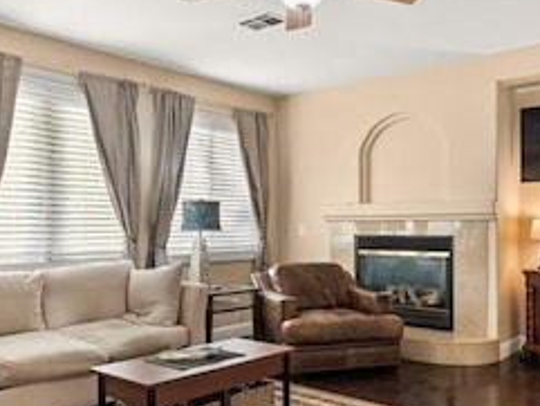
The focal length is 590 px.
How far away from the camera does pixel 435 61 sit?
5.84m

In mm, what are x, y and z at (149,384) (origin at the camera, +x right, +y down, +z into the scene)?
(-574, 868, 2779)

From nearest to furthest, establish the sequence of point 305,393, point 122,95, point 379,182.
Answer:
point 305,393 < point 122,95 < point 379,182

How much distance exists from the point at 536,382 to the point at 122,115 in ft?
13.7

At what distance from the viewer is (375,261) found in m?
6.28

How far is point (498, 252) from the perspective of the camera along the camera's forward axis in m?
5.50

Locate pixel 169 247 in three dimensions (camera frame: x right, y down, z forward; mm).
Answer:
(-1031, 473, 6056)

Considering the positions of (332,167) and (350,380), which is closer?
(350,380)

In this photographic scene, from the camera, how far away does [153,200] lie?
5755mm

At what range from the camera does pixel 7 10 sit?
4356mm

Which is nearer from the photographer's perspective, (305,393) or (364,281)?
(305,393)

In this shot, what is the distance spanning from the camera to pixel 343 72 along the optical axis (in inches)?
246

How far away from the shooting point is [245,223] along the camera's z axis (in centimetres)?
692

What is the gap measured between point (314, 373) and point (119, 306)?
1691mm

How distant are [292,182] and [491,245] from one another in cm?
255

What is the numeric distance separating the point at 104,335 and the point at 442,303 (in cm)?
333

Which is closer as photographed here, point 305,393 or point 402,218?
point 305,393

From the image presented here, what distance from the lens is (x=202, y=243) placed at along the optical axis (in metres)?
6.09

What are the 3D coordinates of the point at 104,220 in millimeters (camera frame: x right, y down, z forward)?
(-1513, 177, 5415)

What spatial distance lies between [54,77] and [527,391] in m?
4.53

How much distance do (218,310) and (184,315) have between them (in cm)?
117

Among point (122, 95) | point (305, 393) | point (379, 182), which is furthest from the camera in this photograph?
point (379, 182)

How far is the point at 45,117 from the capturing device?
5.02m
